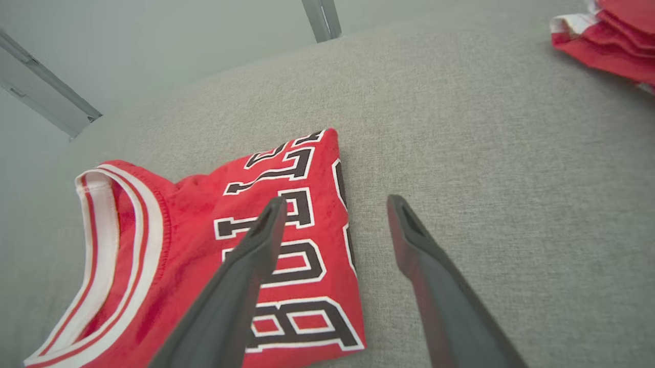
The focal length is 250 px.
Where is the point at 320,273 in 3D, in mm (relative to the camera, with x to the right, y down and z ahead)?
(-4, 52, 143)

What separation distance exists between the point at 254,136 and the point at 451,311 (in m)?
0.248

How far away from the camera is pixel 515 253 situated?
14.0cm

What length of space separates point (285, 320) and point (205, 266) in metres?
0.066

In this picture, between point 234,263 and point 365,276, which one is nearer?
point 234,263

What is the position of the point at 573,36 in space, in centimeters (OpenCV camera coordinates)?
(20.4, -12.1, 19.7)

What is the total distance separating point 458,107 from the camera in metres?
0.206

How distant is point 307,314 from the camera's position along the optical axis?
0.443ft

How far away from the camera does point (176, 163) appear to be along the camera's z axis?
0.293m

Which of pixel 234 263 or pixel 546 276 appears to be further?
pixel 546 276

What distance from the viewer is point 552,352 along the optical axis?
4.52 inches

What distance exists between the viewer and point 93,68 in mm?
830

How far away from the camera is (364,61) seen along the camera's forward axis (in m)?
0.292

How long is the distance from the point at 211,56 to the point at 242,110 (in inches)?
22.59

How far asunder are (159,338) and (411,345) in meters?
0.153

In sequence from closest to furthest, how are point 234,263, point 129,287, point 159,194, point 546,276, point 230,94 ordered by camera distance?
1. point 234,263
2. point 546,276
3. point 129,287
4. point 159,194
5. point 230,94

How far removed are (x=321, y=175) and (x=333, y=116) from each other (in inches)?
3.86

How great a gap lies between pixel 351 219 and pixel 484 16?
287 millimetres

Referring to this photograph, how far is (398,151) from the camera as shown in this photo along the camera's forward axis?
0.200 metres

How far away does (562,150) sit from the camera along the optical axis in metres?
0.162

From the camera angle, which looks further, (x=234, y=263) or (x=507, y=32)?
(x=507, y=32)

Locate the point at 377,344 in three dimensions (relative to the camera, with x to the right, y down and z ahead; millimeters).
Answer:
(29, 91, 141)

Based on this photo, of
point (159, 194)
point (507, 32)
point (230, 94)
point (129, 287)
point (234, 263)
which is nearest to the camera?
point (234, 263)
